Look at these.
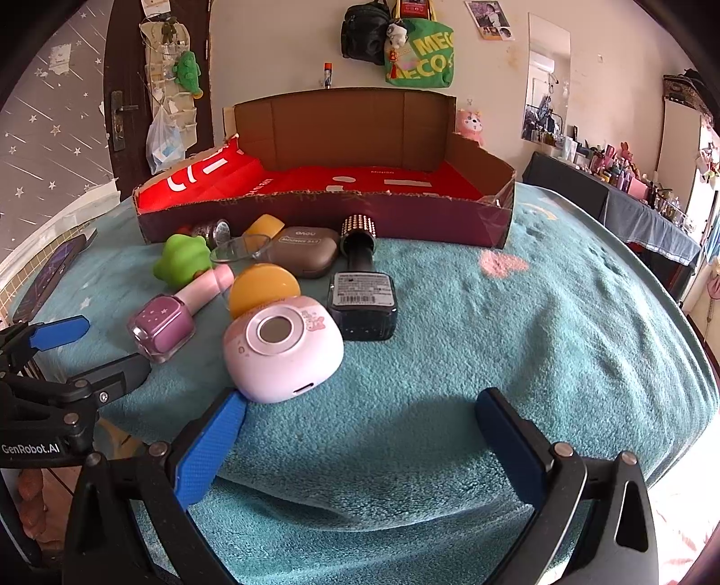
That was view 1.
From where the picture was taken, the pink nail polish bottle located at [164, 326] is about 11.8 centimeters away.
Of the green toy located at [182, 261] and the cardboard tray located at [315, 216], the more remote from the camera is the cardboard tray.
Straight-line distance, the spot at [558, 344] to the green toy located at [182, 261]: 23.7 centimeters.
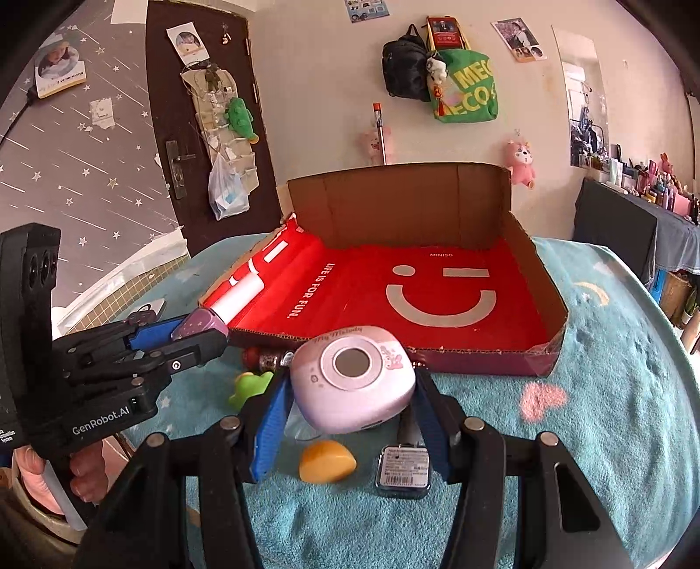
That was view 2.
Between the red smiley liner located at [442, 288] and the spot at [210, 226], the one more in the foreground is the red smiley liner located at [442, 288].
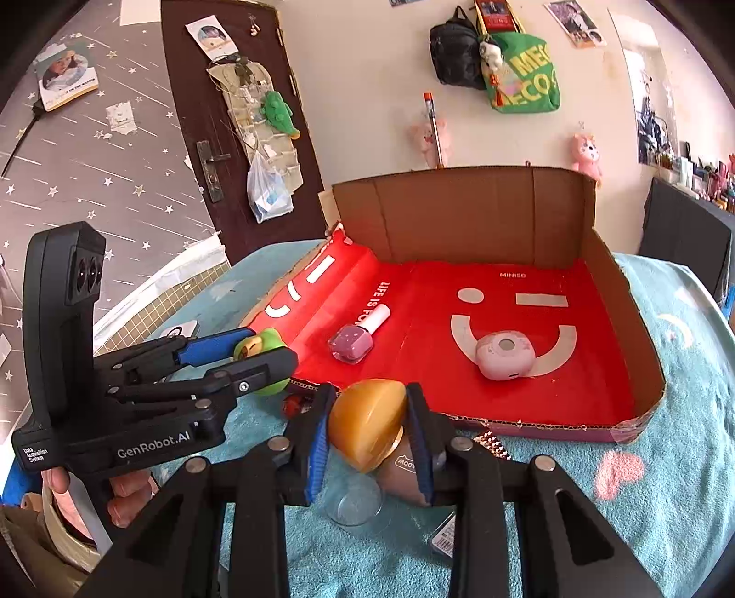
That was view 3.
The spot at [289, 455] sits 7.1 centimeters from the camera.
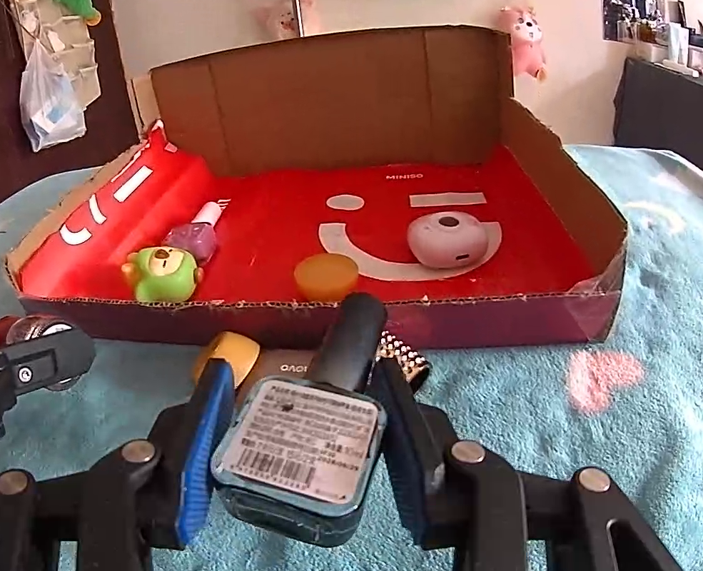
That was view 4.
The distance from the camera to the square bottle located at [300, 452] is 8.8 centimeters.
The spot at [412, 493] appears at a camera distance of 7.8 centimeters.
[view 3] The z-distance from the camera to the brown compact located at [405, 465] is 16.6 centimeters.
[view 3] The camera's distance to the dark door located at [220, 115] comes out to 78.9 centimeters.
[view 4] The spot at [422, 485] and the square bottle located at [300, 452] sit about 2.8 centimeters from each other.
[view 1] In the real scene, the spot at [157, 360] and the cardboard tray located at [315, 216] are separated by 15.1 centimeters, point to point.
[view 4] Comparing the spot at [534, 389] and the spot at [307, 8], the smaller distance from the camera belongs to the spot at [534, 389].
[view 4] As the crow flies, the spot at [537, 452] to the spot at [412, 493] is 11.6 centimeters.
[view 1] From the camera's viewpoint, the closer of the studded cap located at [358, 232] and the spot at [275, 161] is the studded cap located at [358, 232].
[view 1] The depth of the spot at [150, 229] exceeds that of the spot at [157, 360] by 9.7 centimeters.
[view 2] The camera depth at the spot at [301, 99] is 115.6 centimeters.
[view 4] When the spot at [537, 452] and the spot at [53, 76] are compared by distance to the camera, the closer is the spot at [537, 452].
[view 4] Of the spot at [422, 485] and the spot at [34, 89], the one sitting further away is the spot at [34, 89].
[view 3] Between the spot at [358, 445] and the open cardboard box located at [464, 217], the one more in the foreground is the spot at [358, 445].
